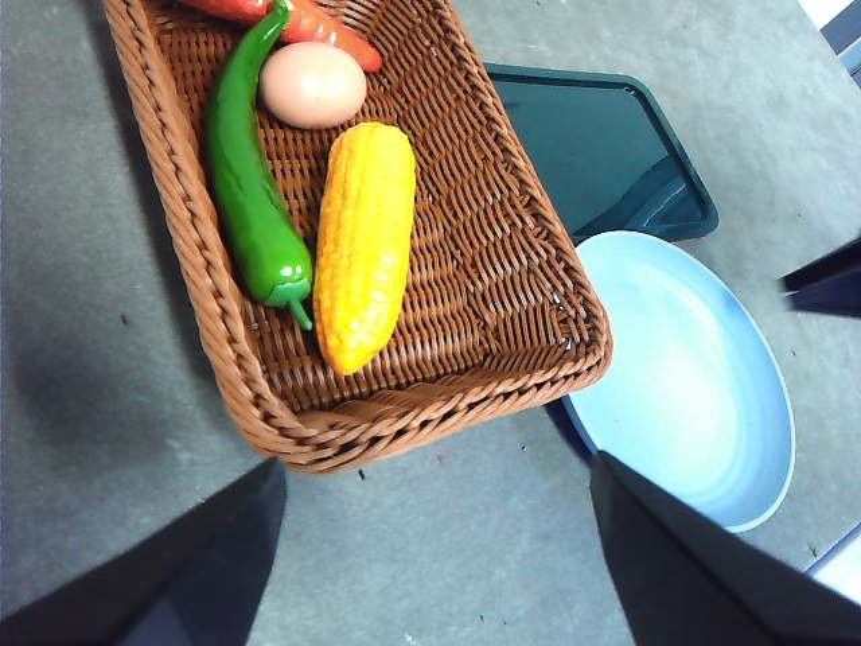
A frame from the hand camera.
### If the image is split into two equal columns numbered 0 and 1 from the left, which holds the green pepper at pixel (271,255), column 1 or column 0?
column 0

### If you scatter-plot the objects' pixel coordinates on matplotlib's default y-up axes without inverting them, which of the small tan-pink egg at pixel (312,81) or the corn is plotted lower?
the small tan-pink egg

